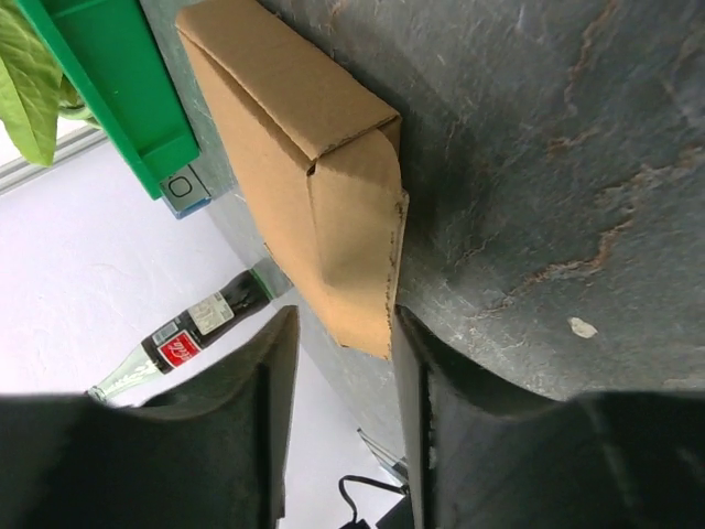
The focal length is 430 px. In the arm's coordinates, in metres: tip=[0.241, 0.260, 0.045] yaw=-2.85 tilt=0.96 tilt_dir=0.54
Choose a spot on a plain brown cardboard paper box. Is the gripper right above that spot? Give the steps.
Plain brown cardboard paper box: at (312, 142)
Going straight down, the gripper lands at: (364, 304)
Error right in the picture: about -0.019 m
Error up in the picture: about 0.064 m
Picture right, in the arm's axes = (cos(yaw), sin(yaw)) = (cos(-2.85), sin(-2.85)) = (-0.958, -0.287)
Picture up, in the arm's axes = (-sin(yaw), cos(yaw)) = (0.287, -0.958)
Move = error right * picture right + error up * picture up = -0.019 * (-0.958, -0.287) + 0.064 * (0.287, -0.958) = (0.037, -0.056) m
Goal = tip + move = (0.241, 0.260) + (0.037, -0.056) = (0.278, 0.204) m
Distance to move = sqrt(0.037^2 + (-0.056)^2) = 0.067 m
Lined up (within 0.02 m)? 0.067 >= 0.02, so no
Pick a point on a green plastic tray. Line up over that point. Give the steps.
Green plastic tray: at (101, 41)
Going straight down, the gripper lands at: (364, 304)
Error right in the picture: about -0.251 m
Error up in the picture: about -0.033 m (measured parallel to the ground, though from here the point appears above the landing spot)
Picture right, in the arm's axes = (cos(yaw), sin(yaw)) = (cos(-2.85), sin(-2.85)) = (-0.958, -0.287)
Picture up, in the arm's axes = (-sin(yaw), cos(yaw)) = (0.287, -0.958)
Move = error right * picture right + error up * picture up = -0.251 * (-0.958, -0.287) + (-0.033) * (0.287, -0.958) = (0.231, 0.104) m
Goal = tip + move = (0.241, 0.260) + (0.231, 0.104) = (0.472, 0.364) m
Distance to move = sqrt(0.231^2 + 0.104^2) = 0.253 m
Lined up before moving (within 0.02 m)? 0.253 >= 0.02, so no
